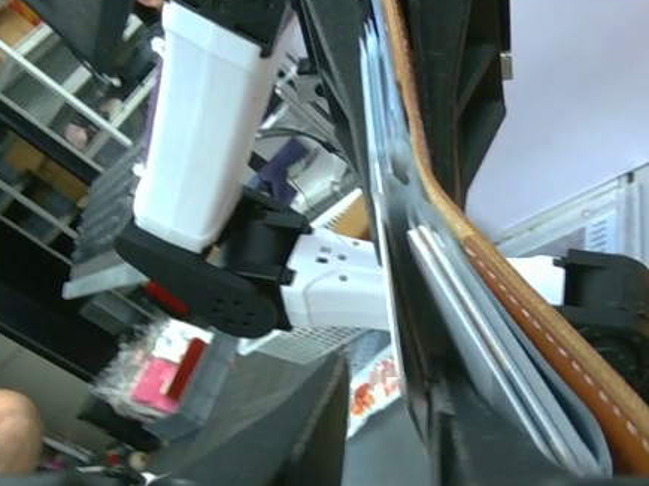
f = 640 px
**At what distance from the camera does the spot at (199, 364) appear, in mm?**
The depth is 3697 millimeters.

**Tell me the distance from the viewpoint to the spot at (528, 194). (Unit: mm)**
Somewhere near 765 millimeters.

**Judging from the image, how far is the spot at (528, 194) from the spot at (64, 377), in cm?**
Looks like 391.9 centimeters.

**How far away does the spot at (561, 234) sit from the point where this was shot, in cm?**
Around 71.4 centimeters.

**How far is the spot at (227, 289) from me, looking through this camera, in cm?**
About 44.7 centimeters.

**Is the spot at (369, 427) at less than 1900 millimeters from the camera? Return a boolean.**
True

